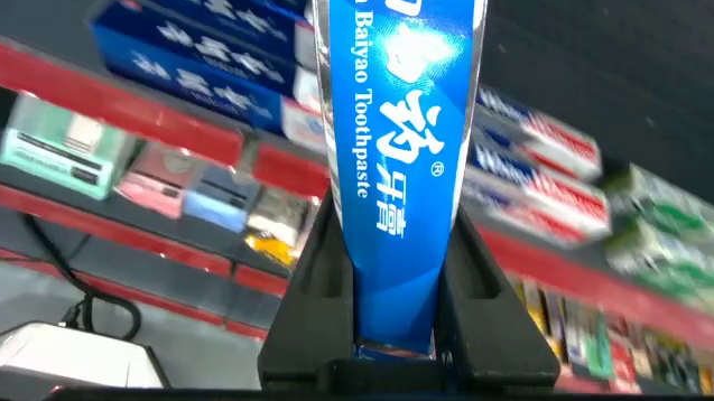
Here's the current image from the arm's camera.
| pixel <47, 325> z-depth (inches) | 34 |
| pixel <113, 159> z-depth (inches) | 25 |
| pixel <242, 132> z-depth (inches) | 13 |
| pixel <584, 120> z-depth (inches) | 21 |
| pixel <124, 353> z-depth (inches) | 33 |
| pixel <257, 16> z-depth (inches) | 14 |
